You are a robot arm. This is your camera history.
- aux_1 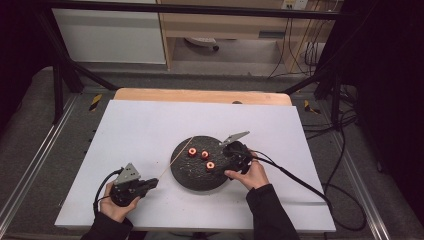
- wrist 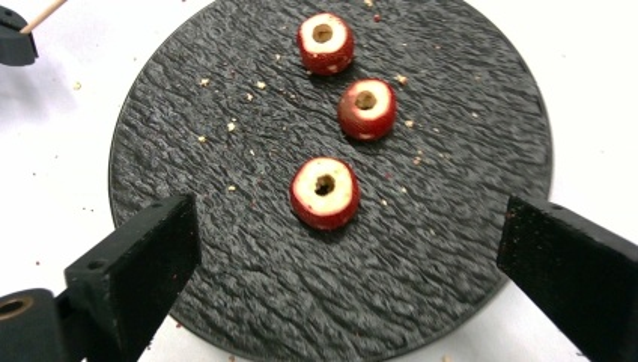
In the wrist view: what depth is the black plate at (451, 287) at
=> 127 millimeters
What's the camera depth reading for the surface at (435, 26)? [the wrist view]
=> 174 millimeters
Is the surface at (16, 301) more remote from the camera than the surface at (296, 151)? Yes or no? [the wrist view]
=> No
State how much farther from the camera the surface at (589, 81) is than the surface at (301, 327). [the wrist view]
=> 43 millimeters
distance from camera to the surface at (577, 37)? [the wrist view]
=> 182 millimeters
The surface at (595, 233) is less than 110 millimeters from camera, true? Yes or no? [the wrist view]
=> Yes
